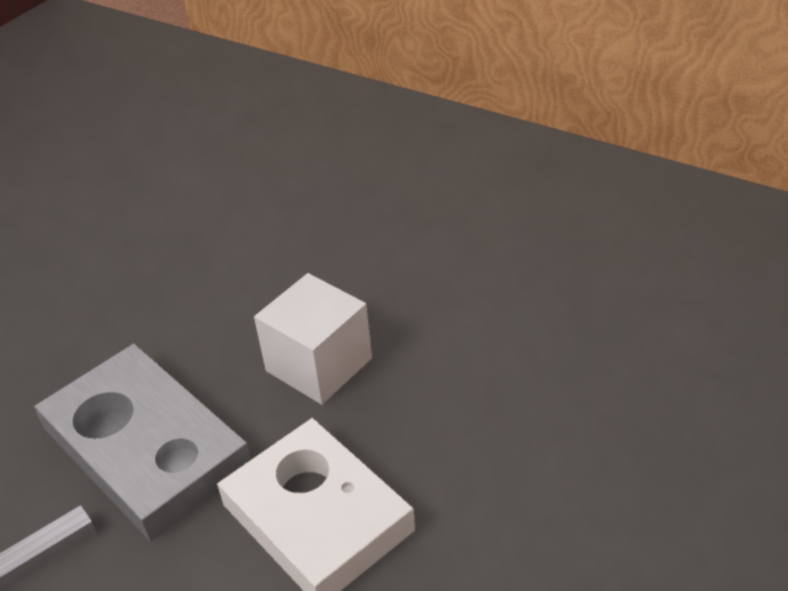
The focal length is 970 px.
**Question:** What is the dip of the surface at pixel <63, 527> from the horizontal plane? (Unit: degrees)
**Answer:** 0

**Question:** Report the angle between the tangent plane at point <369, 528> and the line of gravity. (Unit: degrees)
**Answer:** 90

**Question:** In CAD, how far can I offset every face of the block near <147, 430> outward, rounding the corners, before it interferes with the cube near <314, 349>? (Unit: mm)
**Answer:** 52

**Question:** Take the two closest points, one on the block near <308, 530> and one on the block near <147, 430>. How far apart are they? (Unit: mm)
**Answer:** 10

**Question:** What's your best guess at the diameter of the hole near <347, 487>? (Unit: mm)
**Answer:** 7

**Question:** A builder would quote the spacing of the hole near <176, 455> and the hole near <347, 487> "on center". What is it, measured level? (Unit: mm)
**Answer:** 101

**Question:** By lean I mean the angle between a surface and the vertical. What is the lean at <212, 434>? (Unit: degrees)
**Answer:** 90

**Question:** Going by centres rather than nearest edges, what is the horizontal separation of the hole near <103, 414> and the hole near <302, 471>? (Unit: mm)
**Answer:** 130

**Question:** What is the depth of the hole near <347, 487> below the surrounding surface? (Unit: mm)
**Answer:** 4

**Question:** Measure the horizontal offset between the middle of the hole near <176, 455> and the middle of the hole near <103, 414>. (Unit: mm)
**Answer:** 59

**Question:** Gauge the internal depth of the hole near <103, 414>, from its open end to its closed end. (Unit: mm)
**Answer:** 19

